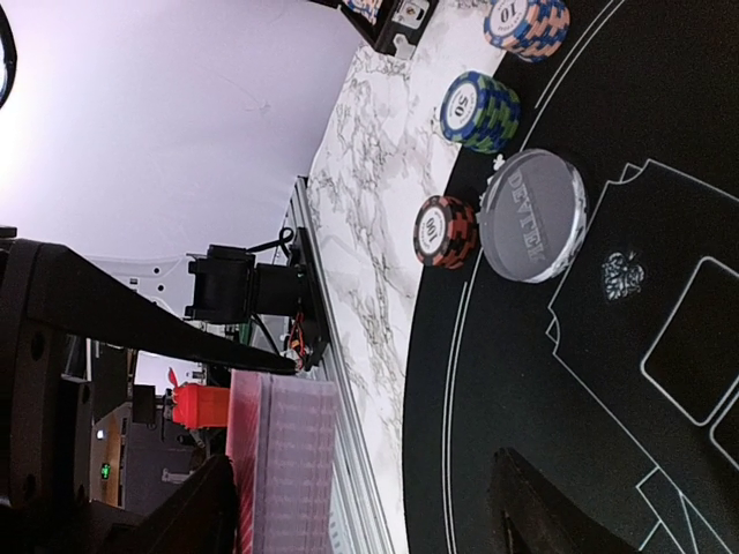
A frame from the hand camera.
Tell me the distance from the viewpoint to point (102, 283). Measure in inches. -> 3.4
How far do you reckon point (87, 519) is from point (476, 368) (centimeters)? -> 18.5
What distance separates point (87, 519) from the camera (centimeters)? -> 9.5
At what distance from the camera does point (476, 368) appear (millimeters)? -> 195
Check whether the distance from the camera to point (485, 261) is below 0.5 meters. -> Yes.
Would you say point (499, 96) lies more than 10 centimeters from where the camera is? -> Yes.
